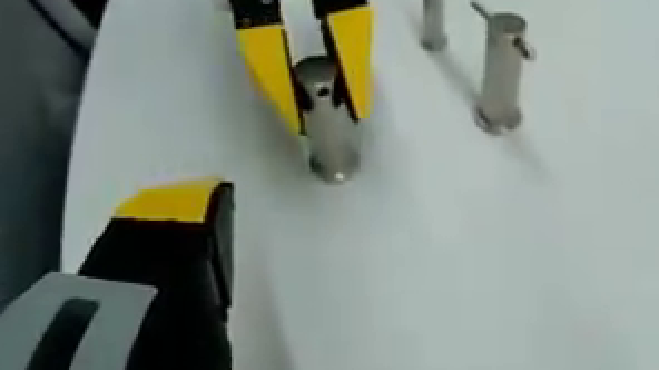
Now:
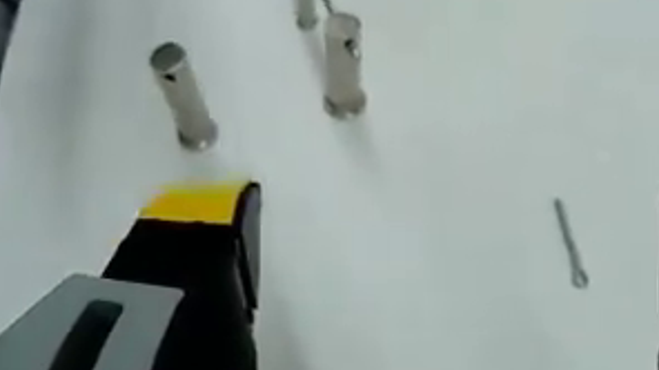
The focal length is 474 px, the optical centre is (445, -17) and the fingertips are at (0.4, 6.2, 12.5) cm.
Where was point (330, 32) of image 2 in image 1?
[492, 35]
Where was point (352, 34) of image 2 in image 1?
[518, 33]
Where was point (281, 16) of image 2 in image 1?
[401, 39]
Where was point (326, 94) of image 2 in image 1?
[478, 109]
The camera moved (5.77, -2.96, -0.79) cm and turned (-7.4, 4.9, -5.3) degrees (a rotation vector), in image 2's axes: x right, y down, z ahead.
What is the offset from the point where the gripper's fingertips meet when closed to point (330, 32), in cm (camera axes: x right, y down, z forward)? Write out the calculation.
Match in image 1: (492, 35)
Lens distortion: small
With the camera's turn undone = (492, 35) rotated by (7.4, -4.9, 5.3) degrees = (449, -24)
Disparity in x = 449 - 330 = 119 px
Pixels from centre = 449 - 445 = 4 px
Depth = (focal length * move right - pixels from centre * move ahead) / disparity = (474 * 5.77 - 4 * (-0.79)) / 119 = (2734.98 - (-3.16)) / 119 = 2738.14 / 119 = 23.0 cm
Right of the camera = (x - centre x) * depth / focal length = (330 - 445) * 23.0 / 474 = -5.6 cm
Down from the camera = (y - centre y) * depth / focal length = (32 - (-17)) * 23.0 / 474 = 2.4 cm
Offset = (right, down, depth) - fingertips = (-5.6, 2.4, 23.0) - (0.4, 6.2, 12.5) = (-6.0, -3.8, 10.5) cm
Would closing now pinch that exact spot? no
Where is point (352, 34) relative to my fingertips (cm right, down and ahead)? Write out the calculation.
Match in image 1: (518, 33)
Lens distortion: small
With the camera's turn undone = (518, 33) rotated by (7.4, -4.9, 5.3) degrees = (475, -24)
Disparity in x = 475 - 352 = 123 px
Pixels from centre = 475 - 445 = 30 px
Depth = (focal length * move right - pixels from centre * move ahead) / disparity = (474 * 5.77 - 30 * (-0.79)) / 123 = (2734.98 - (-23.7)) / 123 = 2758.68 / 123 = 22.4 cm
Right of the camera = (x - centre x) * depth / focal length = (352 - 445) * 22.4 / 474 = -4.4 cm
Down from the camera = (y - centre y) * depth / focal length = (34 - (-17)) * 22.4 / 474 = 2.4 cm
Offset = (right, down, depth) - fingertips = (-4.4, 2.4, 22.4) - (0.4, 6.2, 12.5) = (-4.8, -3.8, 9.9) cm
Would closing now pinch that exact spot? no
